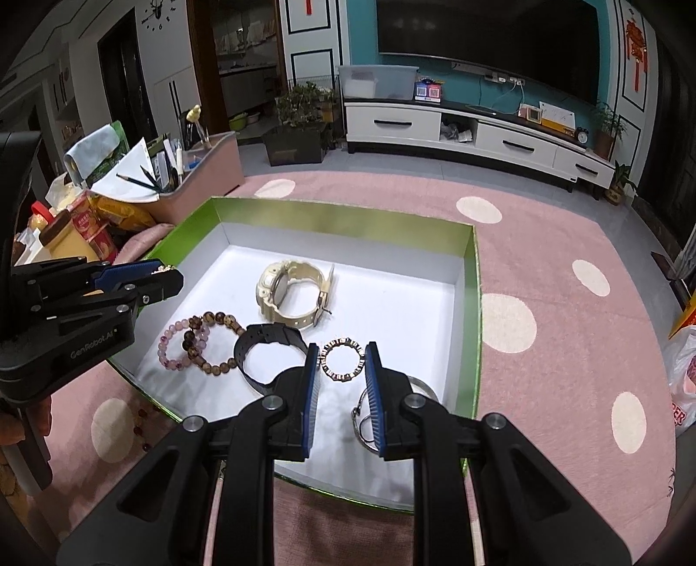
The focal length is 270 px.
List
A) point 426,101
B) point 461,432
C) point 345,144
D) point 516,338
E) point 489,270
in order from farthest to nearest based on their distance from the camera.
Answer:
point 345,144 → point 426,101 → point 489,270 → point 516,338 → point 461,432

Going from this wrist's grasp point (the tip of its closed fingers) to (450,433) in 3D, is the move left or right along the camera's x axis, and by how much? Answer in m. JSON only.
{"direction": "right", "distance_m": 0.028}

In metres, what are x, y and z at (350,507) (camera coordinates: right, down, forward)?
(0.004, 0.146, 0.129)

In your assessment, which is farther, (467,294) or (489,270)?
(489,270)

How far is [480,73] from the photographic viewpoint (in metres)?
1.241

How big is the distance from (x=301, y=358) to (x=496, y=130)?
5.801ft

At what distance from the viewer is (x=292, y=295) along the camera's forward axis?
256 millimetres

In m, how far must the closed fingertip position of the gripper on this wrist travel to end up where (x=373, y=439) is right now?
0.078

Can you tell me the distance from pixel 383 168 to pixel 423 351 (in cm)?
149.7

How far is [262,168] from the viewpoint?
168.6 cm

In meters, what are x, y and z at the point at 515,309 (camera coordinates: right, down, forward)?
(0.171, 0.027, 0.227)

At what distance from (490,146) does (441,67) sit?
2.178ft

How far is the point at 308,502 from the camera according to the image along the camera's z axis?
132 millimetres

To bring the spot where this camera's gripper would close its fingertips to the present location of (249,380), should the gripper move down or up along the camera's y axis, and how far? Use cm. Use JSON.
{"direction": "down", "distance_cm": 3.4}

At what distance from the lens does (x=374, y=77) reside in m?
1.277

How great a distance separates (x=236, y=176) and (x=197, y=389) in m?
0.388

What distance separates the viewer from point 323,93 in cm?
149.8

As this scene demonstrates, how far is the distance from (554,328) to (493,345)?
8.2cm

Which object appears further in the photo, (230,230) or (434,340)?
(230,230)

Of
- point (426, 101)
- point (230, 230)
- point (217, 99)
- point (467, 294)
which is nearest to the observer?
point (467, 294)

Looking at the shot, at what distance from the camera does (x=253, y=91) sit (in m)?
2.627

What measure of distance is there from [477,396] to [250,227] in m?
0.270

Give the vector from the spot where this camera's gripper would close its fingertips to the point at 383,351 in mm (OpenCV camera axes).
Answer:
(31, 19, 80)

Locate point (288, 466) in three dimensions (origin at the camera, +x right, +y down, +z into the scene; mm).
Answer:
(-38, 125, 149)

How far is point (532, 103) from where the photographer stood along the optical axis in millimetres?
1232

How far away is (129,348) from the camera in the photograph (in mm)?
189

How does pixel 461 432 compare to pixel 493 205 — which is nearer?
pixel 461 432
